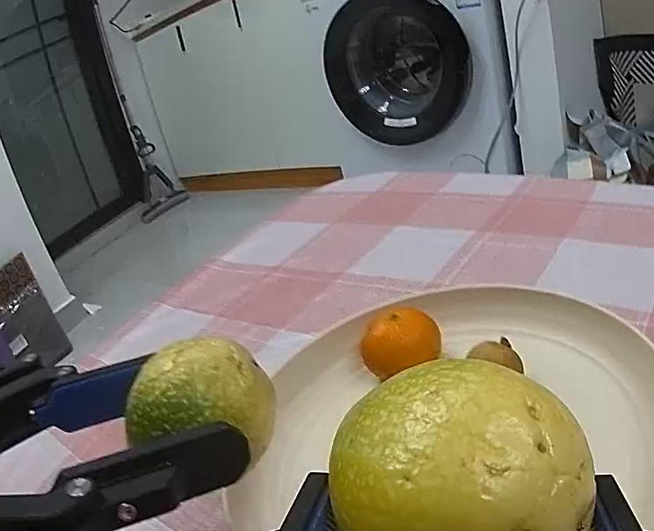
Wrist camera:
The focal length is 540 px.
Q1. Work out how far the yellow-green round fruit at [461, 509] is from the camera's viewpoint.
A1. 0.08 metres

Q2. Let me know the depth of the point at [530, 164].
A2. 1.37 metres

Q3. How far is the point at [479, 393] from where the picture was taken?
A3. 0.09 metres

